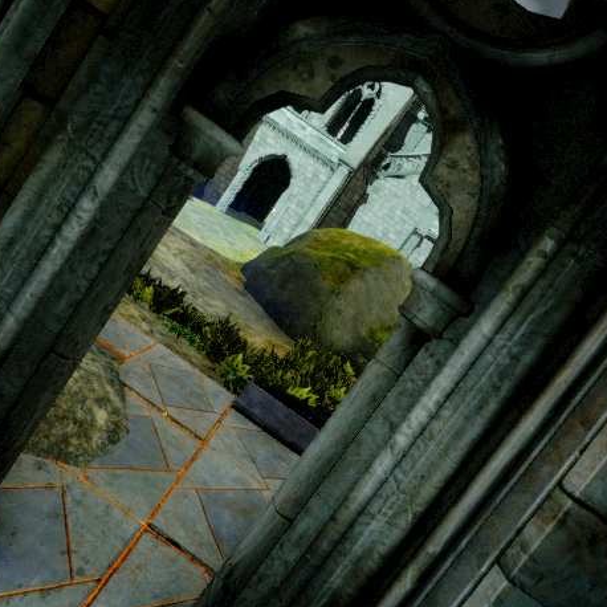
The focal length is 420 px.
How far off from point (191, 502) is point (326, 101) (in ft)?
9.31

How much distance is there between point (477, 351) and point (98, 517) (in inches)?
94.5

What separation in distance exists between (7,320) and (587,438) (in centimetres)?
210

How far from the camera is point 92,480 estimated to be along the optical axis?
285 centimetres

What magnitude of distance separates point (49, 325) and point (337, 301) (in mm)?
9235

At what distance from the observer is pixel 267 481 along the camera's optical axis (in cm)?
395

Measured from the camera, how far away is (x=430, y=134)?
2627cm

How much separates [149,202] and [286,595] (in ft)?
5.41

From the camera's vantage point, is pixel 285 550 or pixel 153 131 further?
pixel 285 550

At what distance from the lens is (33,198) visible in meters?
1.60

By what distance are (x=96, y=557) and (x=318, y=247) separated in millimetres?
10566

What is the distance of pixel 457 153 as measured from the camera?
1586mm

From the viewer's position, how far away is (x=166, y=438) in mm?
3632

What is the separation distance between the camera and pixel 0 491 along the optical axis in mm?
2437

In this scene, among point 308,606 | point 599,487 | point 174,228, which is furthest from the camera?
point 174,228

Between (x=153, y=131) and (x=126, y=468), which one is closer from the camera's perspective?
(x=153, y=131)

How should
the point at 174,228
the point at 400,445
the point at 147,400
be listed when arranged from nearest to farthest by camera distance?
the point at 400,445 → the point at 147,400 → the point at 174,228

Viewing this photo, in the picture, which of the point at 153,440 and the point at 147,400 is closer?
the point at 153,440

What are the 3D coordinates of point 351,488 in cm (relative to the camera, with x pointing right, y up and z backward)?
(19, -71, -171)

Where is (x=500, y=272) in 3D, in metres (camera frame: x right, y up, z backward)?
(0.77, 0.13, -1.62)

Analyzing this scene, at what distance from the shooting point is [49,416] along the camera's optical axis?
2.98 m

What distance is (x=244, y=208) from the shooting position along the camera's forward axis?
34.5 metres

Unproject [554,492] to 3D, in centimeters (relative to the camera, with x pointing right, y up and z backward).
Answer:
(78, -58, -133)
